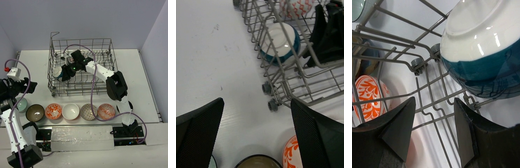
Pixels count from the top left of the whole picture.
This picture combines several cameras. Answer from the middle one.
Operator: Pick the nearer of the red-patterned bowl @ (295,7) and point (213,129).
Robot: point (213,129)
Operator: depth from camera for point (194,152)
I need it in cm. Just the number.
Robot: 9
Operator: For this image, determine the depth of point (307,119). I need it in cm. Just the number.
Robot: 10
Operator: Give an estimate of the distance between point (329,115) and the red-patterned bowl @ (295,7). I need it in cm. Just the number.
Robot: 36
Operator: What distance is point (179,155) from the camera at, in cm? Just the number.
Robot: 7
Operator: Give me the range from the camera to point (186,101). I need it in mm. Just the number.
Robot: 359
